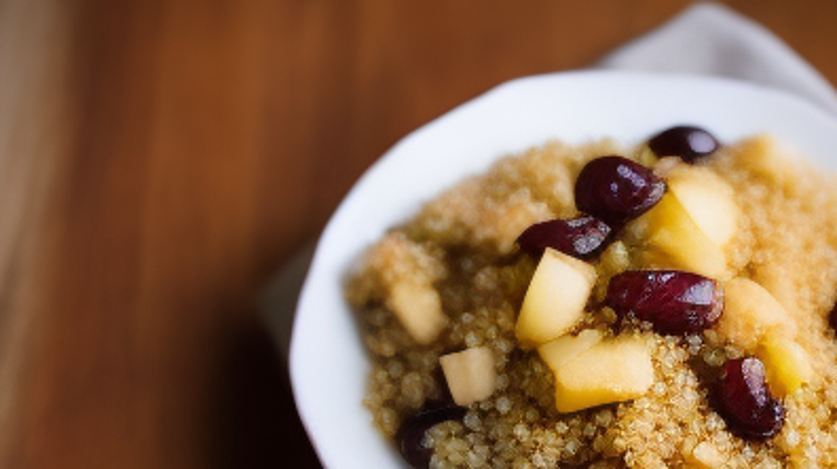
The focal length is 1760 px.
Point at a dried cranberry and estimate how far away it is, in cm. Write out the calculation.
Pixel: (666, 298)
Edges: (609, 290), (719, 309)
Size in the image = √((719 - 609)² + (309 - 290)²) = 112 px
Actual size ≈ 2.2 cm
Distance = focal length · actual size / size in the image = 1760 · 2.2 / 112 = 34.6 cm
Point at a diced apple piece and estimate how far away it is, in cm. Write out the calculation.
Pixel: (690, 224)
Edges: (677, 267), (707, 170)
Size in the image = √((707 - 677)² + (267 - 170)²) = 102 px
Actual size ≈ 2.1 cm
Distance = focal length · actual size / size in the image = 1760 · 2.1 / 102 = 36.2 cm
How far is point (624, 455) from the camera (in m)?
0.350
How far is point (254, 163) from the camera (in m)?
0.458
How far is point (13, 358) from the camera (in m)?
0.432
